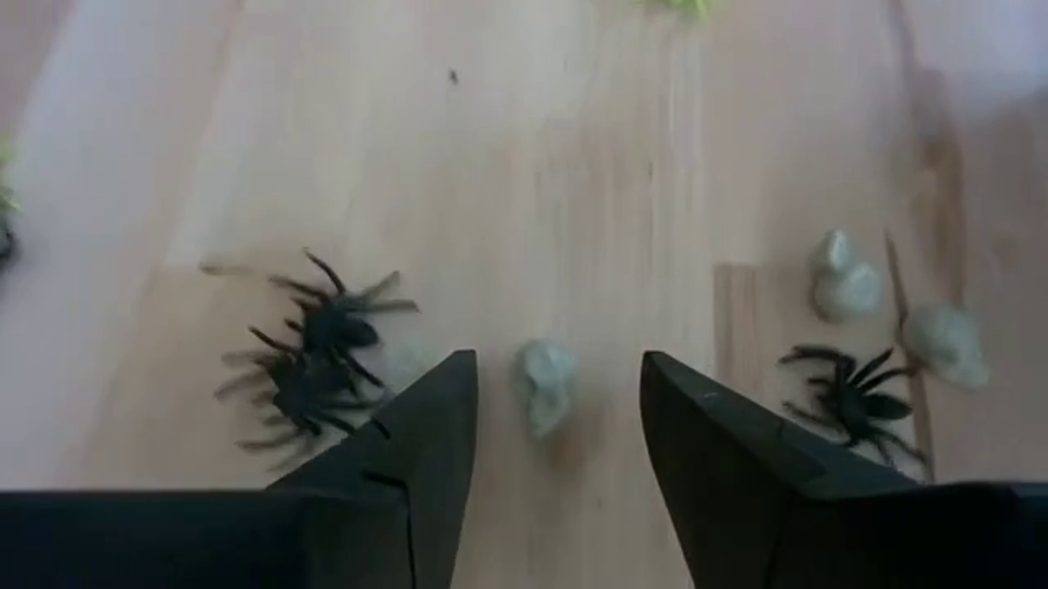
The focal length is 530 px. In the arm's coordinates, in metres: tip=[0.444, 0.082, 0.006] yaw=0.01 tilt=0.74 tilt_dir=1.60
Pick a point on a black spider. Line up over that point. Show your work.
Black spider: at (853, 403)
Where the gripper would land: (569, 387)
Offset right in the image ~ 0.061 m
Offset up in the image ~ -0.004 m
Image right, in the arm's axes = (cos(yaw), sin(yaw)) = (cos(0.01), sin(0.01)) = (1.000, 0.010)
Image up, in the arm's axes = (-sin(yaw), cos(yaw)) = (-0.010, 1.000)
Move = offset right * image right + offset up * image up = 0.061 * (1.000, 0.010) + (-0.004) * (-0.010, 1.000) = (0.061, -0.003) m
New position = tip + move = (0.444, 0.082) + (0.061, -0.003) = (0.505, 0.079) m
Distance to move = sqrt(0.061**2 + (-0.003)**2) = 0.061 m
Lined up before moving (within 0.02 m)? 0.061 >= 0.02, so no
